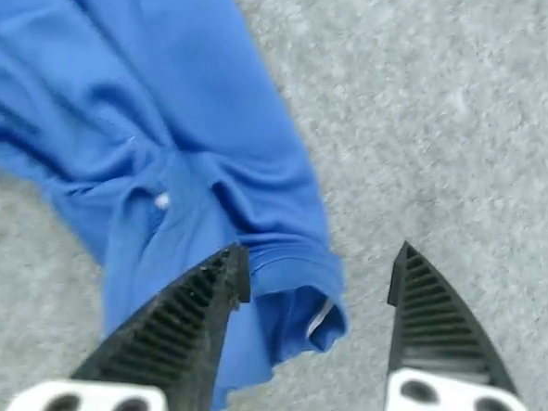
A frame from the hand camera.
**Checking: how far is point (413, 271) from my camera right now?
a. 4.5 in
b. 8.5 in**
a

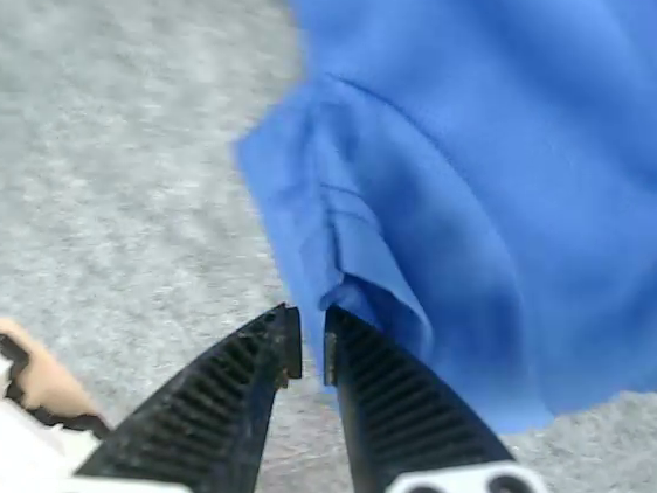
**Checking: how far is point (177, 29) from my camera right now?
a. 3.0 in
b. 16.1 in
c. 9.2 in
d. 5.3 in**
d

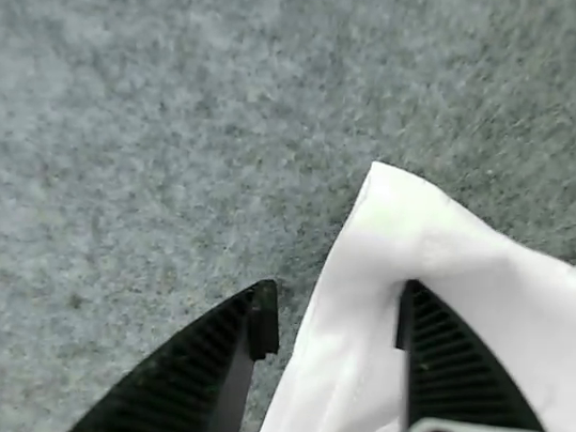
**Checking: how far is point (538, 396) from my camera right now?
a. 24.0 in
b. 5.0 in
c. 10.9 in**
b

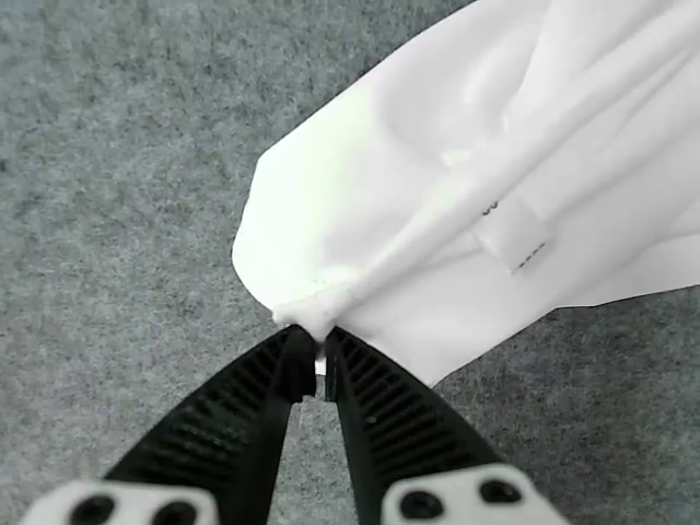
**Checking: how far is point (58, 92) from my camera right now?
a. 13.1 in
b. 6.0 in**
b

